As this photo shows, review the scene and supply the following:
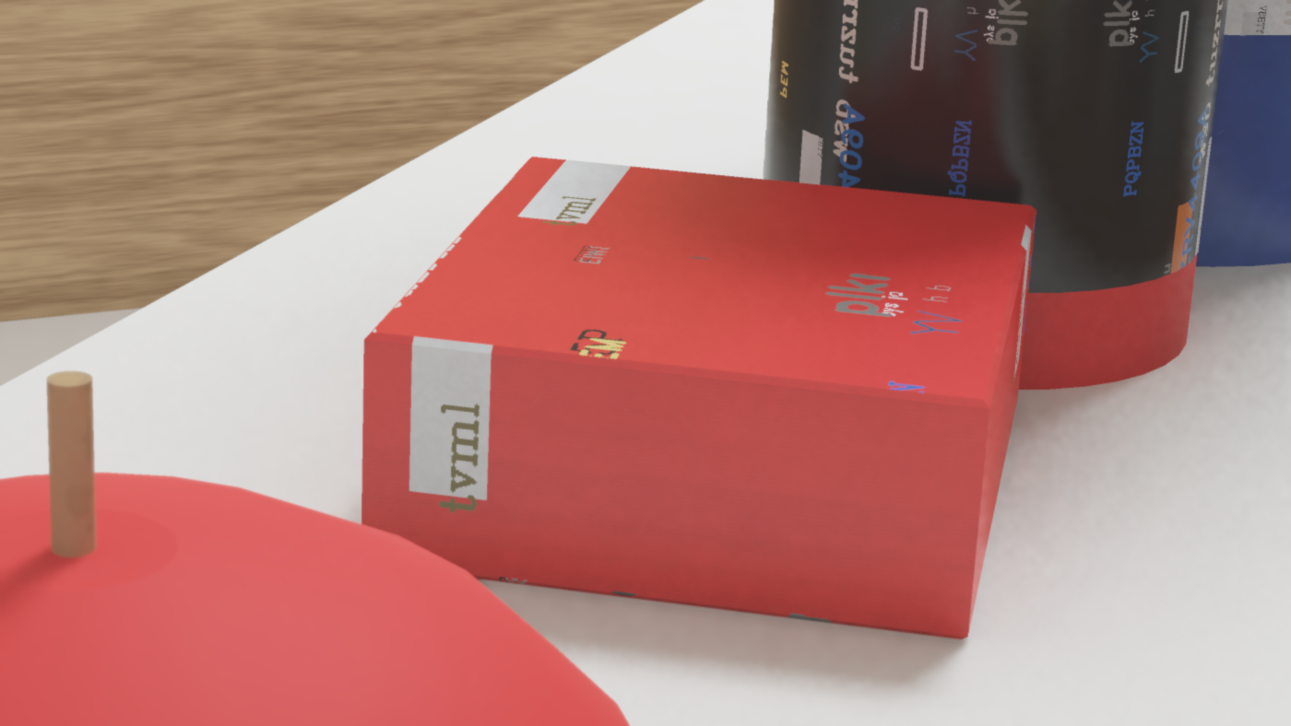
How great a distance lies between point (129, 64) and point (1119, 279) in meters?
2.283

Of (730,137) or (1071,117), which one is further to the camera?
(730,137)

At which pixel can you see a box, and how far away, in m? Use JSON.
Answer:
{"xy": [707, 393], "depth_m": 0.321}

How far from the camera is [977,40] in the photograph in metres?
0.391

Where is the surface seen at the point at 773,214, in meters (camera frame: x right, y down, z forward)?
(0.018, -0.020, 0.381)

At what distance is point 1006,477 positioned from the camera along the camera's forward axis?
375mm

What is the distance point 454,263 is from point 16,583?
8.04 inches

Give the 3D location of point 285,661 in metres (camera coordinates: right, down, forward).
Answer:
(-0.019, 0.016, 0.149)

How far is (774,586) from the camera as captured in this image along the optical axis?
328 mm

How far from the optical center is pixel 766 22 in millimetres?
630

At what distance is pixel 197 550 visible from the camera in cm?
15.8

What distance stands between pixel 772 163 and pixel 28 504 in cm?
26.9

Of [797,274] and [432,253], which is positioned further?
[432,253]

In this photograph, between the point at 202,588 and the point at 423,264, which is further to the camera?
the point at 423,264

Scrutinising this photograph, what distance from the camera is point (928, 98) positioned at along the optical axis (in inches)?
15.57

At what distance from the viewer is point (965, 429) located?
317mm

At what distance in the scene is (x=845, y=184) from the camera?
407mm

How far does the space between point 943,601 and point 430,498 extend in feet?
0.204
